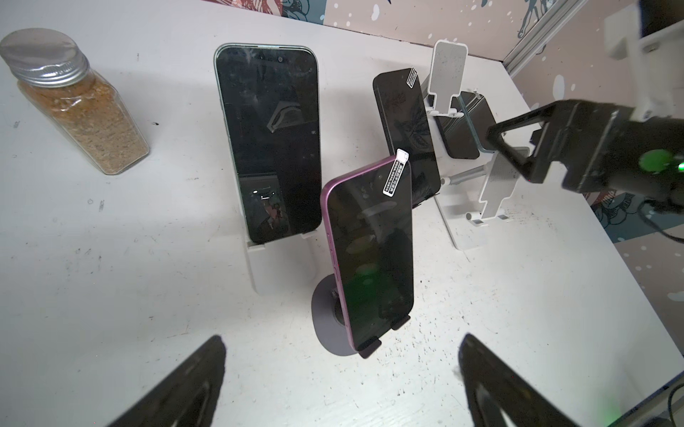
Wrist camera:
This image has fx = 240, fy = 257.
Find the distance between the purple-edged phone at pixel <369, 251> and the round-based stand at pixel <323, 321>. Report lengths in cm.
~13.0 cm
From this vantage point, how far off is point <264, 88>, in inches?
~6.7 in
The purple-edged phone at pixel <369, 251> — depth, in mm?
~173 mm
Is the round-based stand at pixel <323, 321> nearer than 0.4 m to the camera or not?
Yes
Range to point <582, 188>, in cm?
~20.4 cm
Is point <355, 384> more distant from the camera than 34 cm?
No
